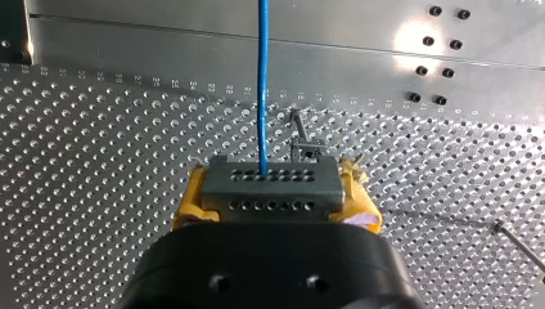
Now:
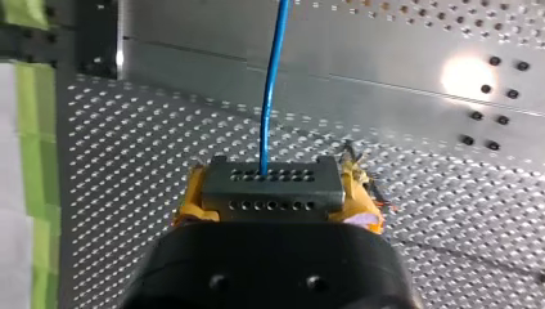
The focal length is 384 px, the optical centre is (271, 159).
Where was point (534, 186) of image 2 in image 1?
[483, 137]
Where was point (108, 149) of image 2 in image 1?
[32, 143]
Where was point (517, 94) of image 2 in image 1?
[460, 44]
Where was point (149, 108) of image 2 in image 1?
[73, 94]
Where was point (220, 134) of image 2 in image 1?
[155, 115]
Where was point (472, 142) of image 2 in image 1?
[418, 98]
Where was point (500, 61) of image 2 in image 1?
[441, 10]
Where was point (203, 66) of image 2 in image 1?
[127, 40]
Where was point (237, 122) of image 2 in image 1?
[172, 101]
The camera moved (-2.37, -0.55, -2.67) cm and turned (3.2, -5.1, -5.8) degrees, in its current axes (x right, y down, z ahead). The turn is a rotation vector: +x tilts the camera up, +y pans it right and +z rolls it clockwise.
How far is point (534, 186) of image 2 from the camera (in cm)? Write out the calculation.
In image 1: (483, 137)
Lens distortion: small
Corrected for the turn = (483, 137) rotated by (-3.2, 5.1, 5.8) degrees = (530, 182)
Disparity in x = 530 - 534 = -4 px, too small to triangulate
Depth by eye ≈ 45.8 cm
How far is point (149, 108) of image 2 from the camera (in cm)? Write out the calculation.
In image 1: (73, 94)
Lens distortion: small
Corrected for the turn = (73, 94) rotated by (-3.2, 5.1, 5.8) degrees = (122, 101)
Disparity in x = 122 - 149 = -27 px
Pixels from centre = 122 - 271 = -149 px
Depth = (focal length × move right - pixels from centre × move ahead) / disparity = (384 × (-2.37) - (-149) × (-2.67)) / (-27) = (-910.08 - 397.83) / (-27) = -1307.91 / (-27) = 48.4 cm
